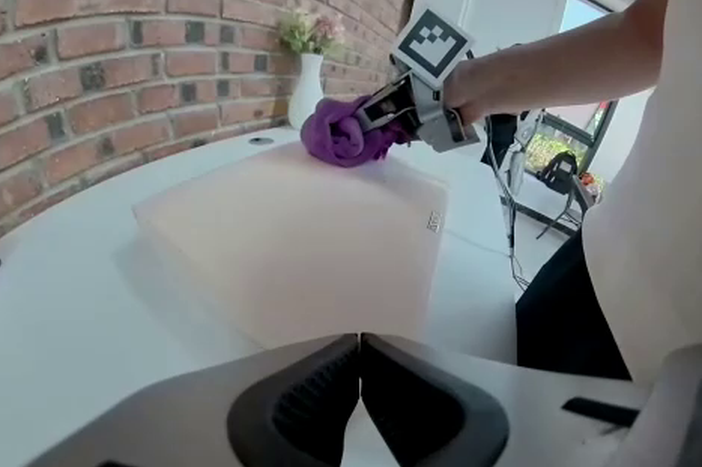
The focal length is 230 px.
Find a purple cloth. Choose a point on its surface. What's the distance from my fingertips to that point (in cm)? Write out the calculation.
Where the fingertips would meet: pixel (376, 329), depth ≈ 11.0 cm
Purple cloth: pixel (331, 132), depth ≈ 27.4 cm
Forward = object depth − fingertip depth = 27.4 − 11.0 = 16.4 cm
Right of the fingertips ≈ -4.5 cm
Down from the fingertips ≈ -17.0 cm
Distance = √(forward² + right² + down²) = √(16.4² + (-4.5)² + (-17.0)²) = 24.0 cm
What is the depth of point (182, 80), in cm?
32.9
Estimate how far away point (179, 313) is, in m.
0.153
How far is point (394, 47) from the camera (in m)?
0.195
